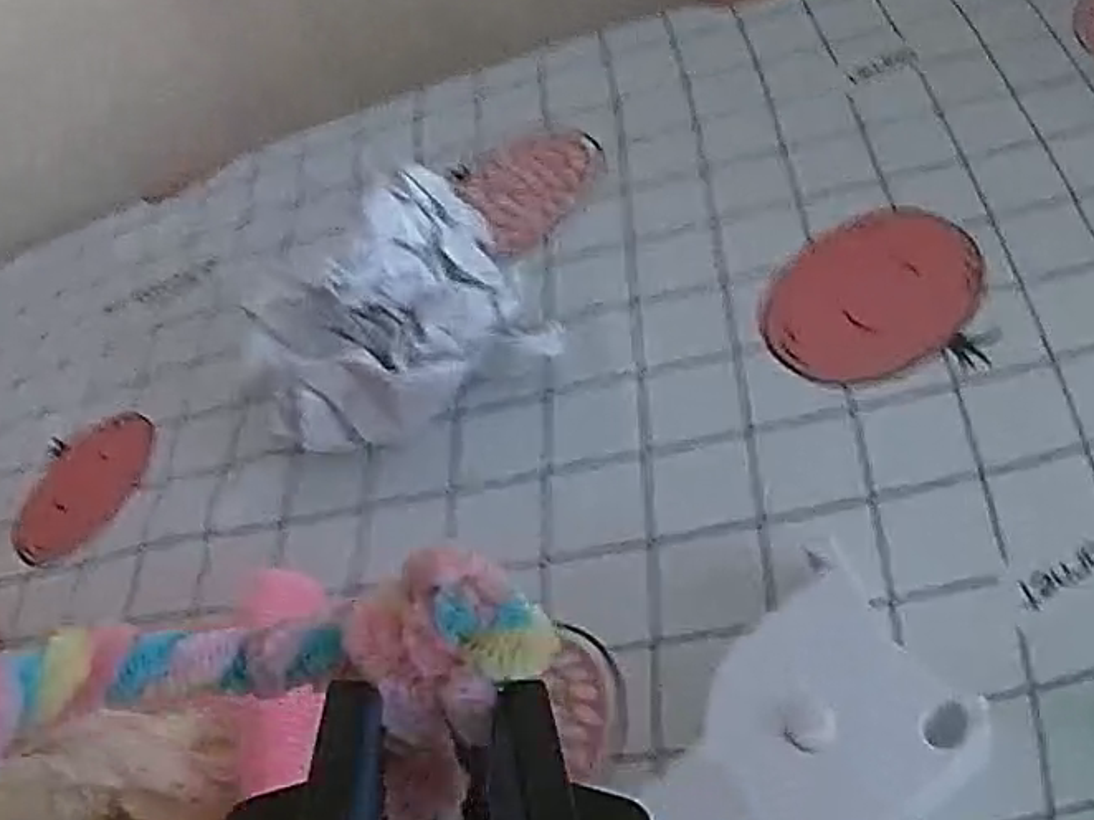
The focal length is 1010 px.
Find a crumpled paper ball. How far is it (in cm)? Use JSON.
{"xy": [382, 338], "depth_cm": 28.3}
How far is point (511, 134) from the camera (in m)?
0.399
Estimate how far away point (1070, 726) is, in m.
0.179
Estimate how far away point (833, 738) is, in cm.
18.6
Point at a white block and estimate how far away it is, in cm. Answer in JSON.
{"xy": [837, 751], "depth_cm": 18.4}
